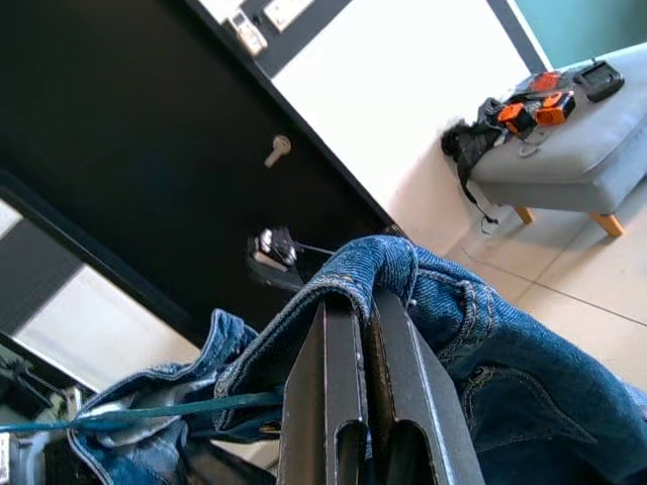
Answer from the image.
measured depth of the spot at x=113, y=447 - 19cm
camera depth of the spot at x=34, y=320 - 123cm
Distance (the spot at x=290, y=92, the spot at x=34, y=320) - 105cm
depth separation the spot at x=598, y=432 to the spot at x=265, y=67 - 114cm
